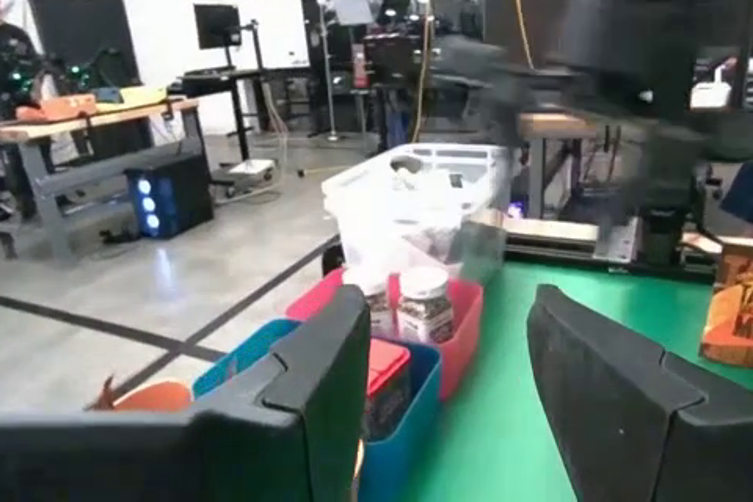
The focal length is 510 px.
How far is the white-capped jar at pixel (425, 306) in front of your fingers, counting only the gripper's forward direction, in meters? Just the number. 0.318
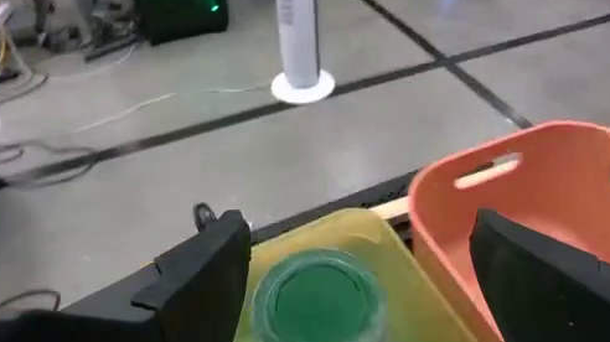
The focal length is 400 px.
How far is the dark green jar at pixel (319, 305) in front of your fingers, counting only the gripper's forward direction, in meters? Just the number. 0.011
